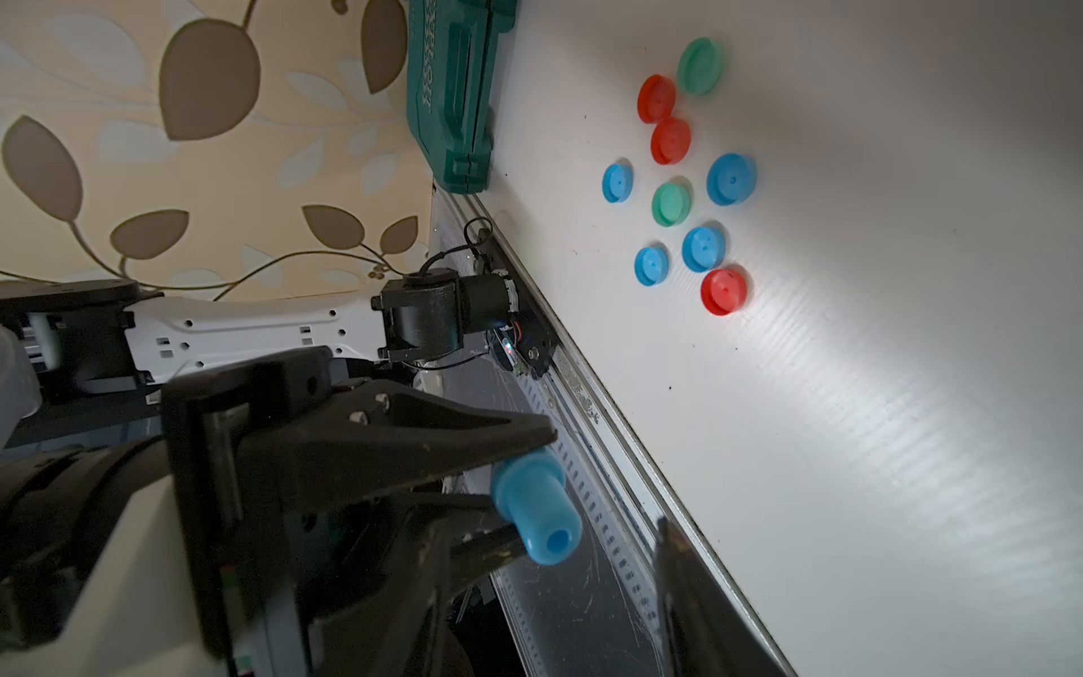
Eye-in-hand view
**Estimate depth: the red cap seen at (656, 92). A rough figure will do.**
0.24 meters

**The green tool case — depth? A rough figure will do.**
0.37 meters

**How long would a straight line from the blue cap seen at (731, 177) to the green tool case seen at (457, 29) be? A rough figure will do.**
0.32 meters

